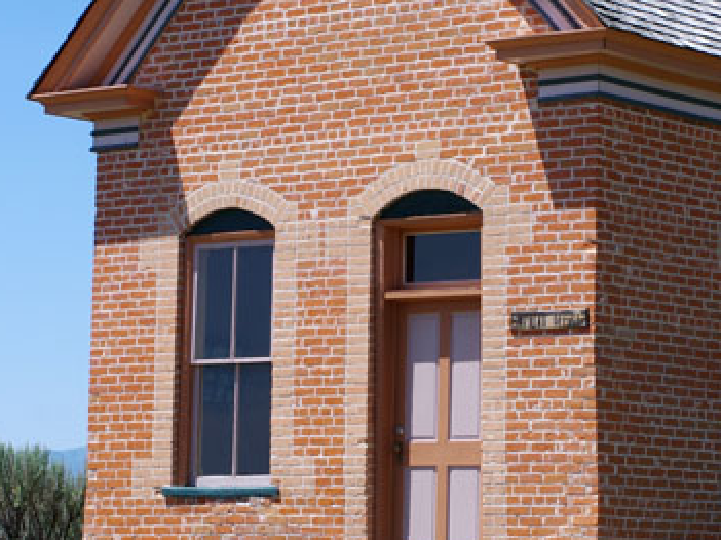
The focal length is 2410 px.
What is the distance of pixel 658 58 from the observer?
1762cm

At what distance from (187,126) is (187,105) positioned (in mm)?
172

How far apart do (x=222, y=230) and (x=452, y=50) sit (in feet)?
8.65

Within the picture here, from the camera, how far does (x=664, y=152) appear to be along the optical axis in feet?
58.7

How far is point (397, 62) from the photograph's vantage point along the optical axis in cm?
1846

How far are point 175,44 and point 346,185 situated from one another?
7.28 ft

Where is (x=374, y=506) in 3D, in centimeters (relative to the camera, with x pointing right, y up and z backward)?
(11, -178, -1825)

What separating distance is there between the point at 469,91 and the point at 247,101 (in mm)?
2191

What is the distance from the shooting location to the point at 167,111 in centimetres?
1982

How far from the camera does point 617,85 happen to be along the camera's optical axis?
1747cm

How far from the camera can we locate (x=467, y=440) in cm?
1818

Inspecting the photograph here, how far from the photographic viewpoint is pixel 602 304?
17217mm

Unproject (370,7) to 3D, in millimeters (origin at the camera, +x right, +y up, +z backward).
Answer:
(80, 2038, -18676)

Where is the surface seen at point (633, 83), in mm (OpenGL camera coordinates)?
(2001, 1369, -17626)

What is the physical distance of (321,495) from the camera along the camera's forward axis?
1854 cm

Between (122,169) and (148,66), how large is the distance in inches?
34.6

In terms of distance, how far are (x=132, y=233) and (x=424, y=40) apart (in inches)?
126

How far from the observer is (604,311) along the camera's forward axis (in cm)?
1725
